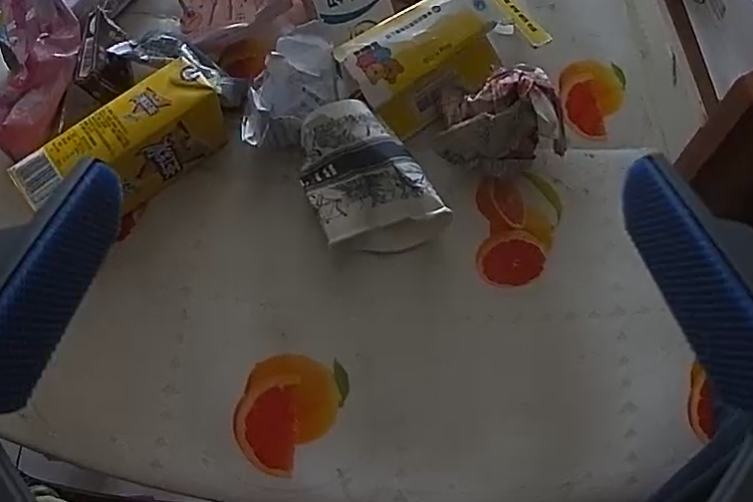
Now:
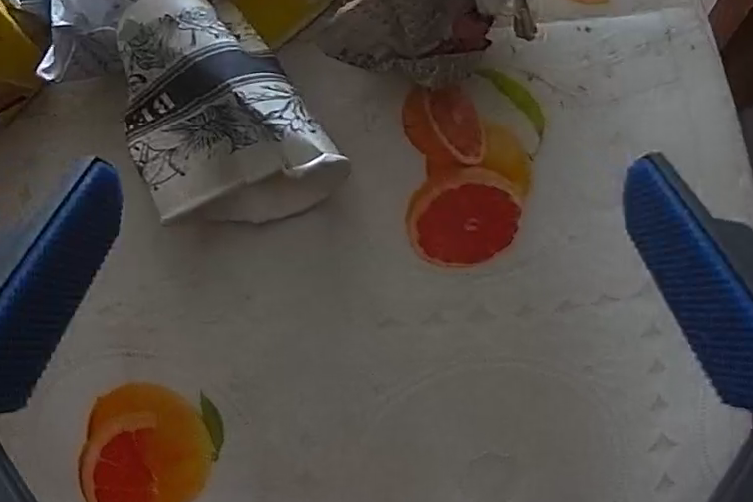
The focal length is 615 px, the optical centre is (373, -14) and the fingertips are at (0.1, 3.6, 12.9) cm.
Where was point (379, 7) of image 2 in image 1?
[479, 127]
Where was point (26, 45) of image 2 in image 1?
[219, 118]
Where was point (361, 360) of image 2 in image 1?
[443, 341]
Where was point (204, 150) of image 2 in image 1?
[357, 202]
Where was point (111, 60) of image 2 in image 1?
[283, 138]
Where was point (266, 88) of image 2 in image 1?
[411, 166]
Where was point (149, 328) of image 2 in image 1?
[300, 318]
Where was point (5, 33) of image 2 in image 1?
[213, 108]
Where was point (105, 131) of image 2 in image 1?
[269, 186]
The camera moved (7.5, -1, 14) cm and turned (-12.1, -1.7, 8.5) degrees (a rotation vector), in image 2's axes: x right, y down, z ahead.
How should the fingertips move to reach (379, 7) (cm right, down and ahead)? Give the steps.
In image 1: (479, 127)
Lens distortion: small
With the camera's turn undone = (479, 127) rotated by (12.1, 1.7, -8.5) degrees = (505, -23)
Disparity in x = 505 − 379 = 126 px
Pixels from centre = 505 − 373 = 132 px
Depth = (focal length × move right − pixels from centre × move ahead) ÷ disparity = (615 × 7.5 − 132 × 14) ÷ 126 = (4612.5 − 1848) ÷ 126 = 2764.5 ÷ 126 = 21.9 cm
Right of the camera = (x − centre x) × depth ÷ focal length = (379 − 373) × 21.9 ÷ 615 = 0.2 cm
Down from the camera = (y − centre y) × depth ÷ focal length = (7 − (-14)) × 21.9 ÷ 615 = 0.7 cm
Offset = (right, down, depth) − fingertips = (0.2, 0.7, 21.9) − (0.1, 3.6, 12.9) = (0.1, -2.9, 9.0) cm
Would the fingertips close on that exact spot? no
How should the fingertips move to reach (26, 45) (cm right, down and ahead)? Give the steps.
In image 1: (219, 118)
Lens distortion: too large to triangulate
Depth ≈ 23.4 cm
Right of the camera ≈ -15.0 cm
Down from the camera ≈ 2.6 cm
Offset = (right, down, depth) − fingertips = (-15.0, 2.6, 23.4) − (0.1, 3.6, 12.9) = (-15.1, -1.0, 10.5) cm
Would the fingertips close on that exact spot? no
